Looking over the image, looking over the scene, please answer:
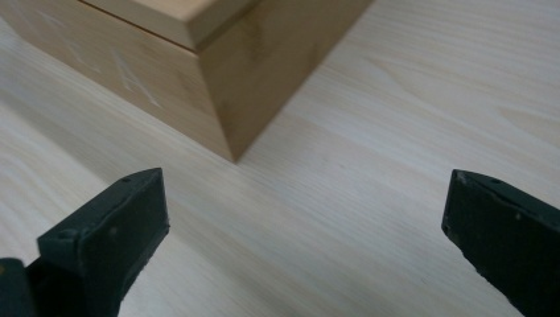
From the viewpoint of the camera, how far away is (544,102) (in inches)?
6.81

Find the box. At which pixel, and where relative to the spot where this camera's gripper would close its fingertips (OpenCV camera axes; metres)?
(218, 73), offset (-0.033, -0.040, 0.001)

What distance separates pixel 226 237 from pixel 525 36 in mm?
246

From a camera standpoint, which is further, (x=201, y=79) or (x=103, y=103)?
(x=103, y=103)

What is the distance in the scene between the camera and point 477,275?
127 millimetres

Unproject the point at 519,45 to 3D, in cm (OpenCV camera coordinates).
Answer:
(16.8, -7.9, 19.9)

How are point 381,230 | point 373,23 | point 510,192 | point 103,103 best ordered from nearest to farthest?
point 510,192, point 381,230, point 103,103, point 373,23

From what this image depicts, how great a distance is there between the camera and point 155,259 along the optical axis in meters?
0.137

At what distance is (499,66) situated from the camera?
19.0 centimetres

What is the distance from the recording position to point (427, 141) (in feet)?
0.535

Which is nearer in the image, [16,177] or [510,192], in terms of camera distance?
[510,192]

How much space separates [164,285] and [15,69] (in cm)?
21.4

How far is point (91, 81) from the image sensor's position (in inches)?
8.13

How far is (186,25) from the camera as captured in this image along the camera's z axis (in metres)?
0.090

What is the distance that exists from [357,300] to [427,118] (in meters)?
0.112

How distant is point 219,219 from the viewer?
0.146 m

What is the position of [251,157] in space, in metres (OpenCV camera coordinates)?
(-0.016, 0.000, 0.164)

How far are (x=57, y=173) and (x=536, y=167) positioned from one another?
267mm
